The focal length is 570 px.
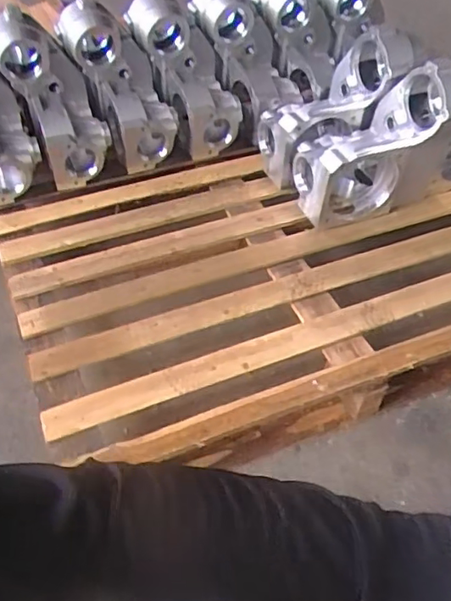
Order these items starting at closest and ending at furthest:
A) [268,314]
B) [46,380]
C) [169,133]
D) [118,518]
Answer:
[118,518] → [46,380] → [268,314] → [169,133]

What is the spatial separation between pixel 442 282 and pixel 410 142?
0.289 metres

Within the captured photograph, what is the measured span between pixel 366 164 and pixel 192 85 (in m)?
0.470

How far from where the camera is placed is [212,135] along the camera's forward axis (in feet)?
4.529

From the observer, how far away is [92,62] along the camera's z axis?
1298mm

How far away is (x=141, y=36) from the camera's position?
1.321m

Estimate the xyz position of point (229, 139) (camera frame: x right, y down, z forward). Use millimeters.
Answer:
(9, -390, 1384)

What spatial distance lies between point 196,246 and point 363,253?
35.6 centimetres

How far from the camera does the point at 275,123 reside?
1276 mm

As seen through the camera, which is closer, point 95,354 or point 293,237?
point 95,354

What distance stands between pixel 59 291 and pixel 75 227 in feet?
0.626

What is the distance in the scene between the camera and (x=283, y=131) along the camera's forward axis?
50.48 inches

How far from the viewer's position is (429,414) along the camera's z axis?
1.153m

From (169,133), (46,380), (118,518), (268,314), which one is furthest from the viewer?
(169,133)

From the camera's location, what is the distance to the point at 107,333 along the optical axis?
1.096 m

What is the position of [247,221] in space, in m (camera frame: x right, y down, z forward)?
(0.051, -0.179, 1.305)

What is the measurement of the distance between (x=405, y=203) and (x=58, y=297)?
0.806m

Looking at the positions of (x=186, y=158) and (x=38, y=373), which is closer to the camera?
(x=38, y=373)

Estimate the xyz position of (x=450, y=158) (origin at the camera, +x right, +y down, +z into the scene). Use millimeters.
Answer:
(516, -328, 1343)

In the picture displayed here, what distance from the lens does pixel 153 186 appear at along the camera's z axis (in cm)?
135.5

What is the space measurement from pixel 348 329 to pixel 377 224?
11.99 inches

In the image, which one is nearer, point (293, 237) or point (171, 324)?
point (171, 324)

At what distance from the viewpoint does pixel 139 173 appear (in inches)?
53.69
